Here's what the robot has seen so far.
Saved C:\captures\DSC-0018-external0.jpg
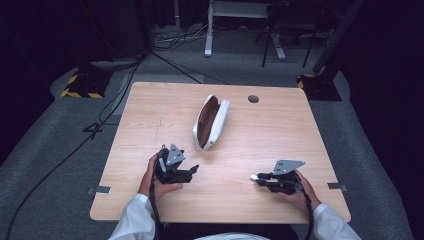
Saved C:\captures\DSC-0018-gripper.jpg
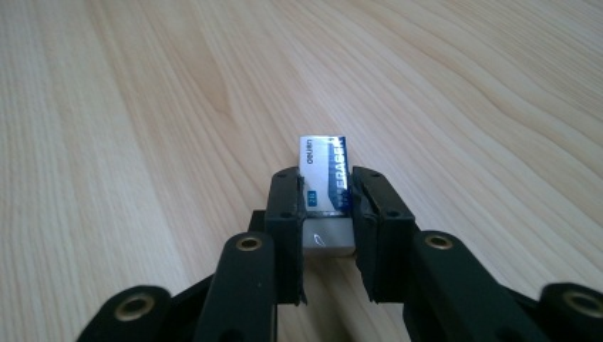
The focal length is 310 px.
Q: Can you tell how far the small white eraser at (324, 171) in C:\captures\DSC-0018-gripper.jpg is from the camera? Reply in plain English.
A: Depth: 9.1 cm.
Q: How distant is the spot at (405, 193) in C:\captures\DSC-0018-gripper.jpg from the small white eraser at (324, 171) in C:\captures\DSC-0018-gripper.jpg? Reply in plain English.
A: They're about 4.4 cm apart.
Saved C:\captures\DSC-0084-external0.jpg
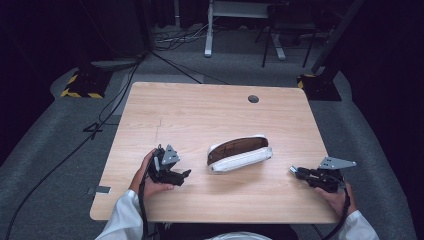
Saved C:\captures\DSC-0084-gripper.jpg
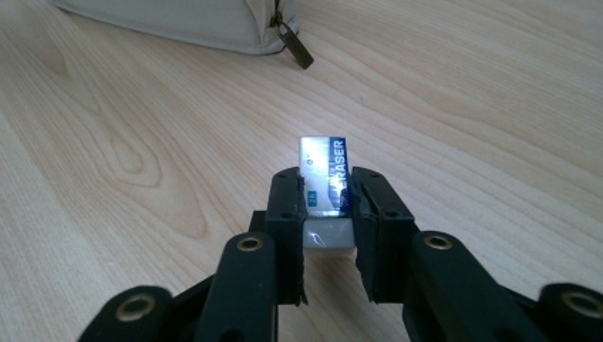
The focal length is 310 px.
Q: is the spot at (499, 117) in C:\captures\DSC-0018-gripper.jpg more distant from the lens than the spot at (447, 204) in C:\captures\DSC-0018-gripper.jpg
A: Yes.
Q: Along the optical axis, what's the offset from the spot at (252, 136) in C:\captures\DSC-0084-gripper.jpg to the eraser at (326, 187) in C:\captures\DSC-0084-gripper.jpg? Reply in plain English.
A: Approximately -6.7 cm.
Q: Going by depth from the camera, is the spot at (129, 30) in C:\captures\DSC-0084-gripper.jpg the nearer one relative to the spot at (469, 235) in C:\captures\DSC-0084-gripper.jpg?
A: No.
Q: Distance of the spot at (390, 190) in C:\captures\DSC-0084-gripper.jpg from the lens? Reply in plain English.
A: Looks like 8.0 cm.
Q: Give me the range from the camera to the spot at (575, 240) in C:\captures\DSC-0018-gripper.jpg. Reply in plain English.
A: Looks like 10.9 cm.
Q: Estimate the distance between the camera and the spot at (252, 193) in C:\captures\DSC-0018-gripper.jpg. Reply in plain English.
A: 11.8 cm or so.
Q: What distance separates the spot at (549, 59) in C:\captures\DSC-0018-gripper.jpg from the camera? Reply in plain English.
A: Somewhere near 15.4 cm.
